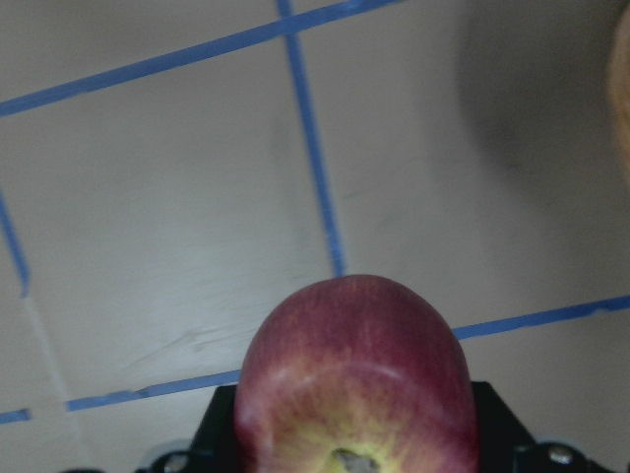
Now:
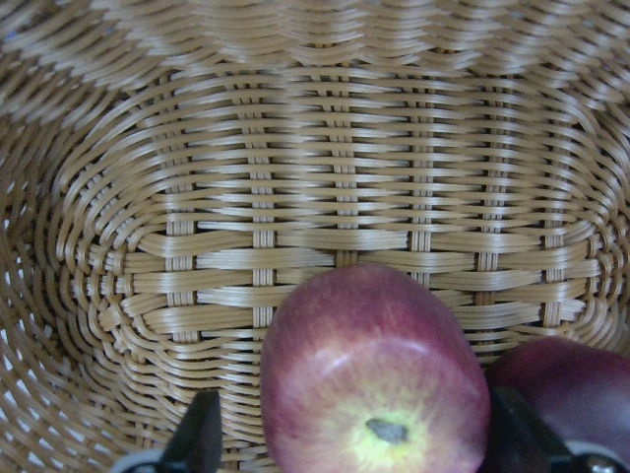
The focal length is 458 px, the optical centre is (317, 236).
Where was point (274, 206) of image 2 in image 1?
out of view
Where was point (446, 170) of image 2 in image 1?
out of view
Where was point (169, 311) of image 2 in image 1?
out of view
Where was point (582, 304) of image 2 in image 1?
out of view
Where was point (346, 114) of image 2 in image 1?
out of view
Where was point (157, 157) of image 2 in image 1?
out of view
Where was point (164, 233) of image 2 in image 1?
out of view
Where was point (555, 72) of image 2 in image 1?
out of view
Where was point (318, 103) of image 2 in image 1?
out of view
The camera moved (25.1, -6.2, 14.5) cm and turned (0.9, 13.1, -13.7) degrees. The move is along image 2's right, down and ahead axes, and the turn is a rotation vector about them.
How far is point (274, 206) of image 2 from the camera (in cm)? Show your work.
Same point in image 1: out of view, so can't triangulate
Depth ≈ 18.6 cm
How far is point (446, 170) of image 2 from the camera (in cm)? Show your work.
Same point in image 1: out of view, so can't triangulate
Depth ≈ 18.8 cm
